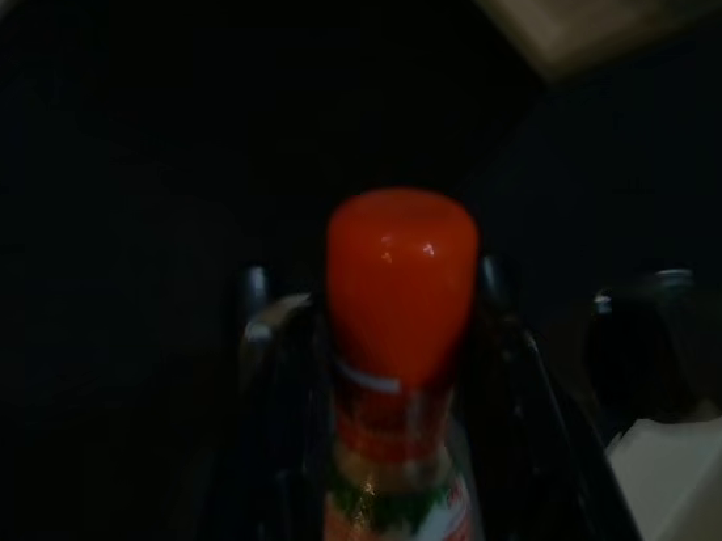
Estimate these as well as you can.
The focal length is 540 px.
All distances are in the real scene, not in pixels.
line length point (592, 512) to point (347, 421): 4.5 centimeters
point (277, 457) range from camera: 6.8 centimeters
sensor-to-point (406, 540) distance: 10.1 centimeters
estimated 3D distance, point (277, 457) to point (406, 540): 4.6 centimeters
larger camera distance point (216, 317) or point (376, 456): Point (216, 317)
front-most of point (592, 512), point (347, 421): Point (592, 512)
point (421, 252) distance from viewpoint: 8.0 centimeters
